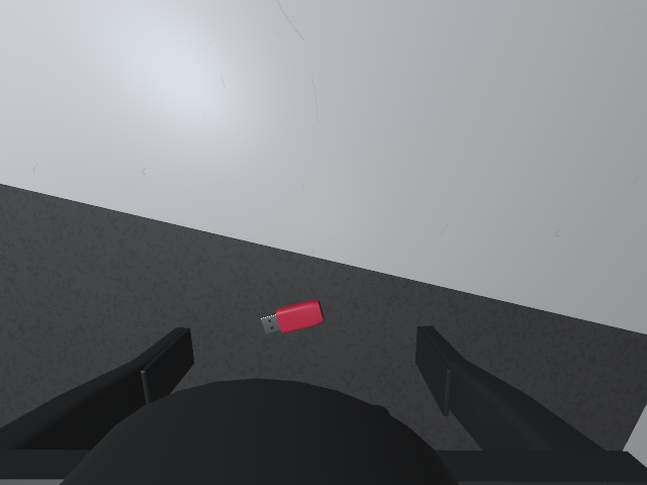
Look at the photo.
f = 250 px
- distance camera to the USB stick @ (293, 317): 0.170 meters
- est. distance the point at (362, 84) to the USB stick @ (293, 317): 0.156 meters
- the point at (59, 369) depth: 0.193 meters
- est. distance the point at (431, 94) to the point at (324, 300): 0.150 meters
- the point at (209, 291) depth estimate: 0.179 meters
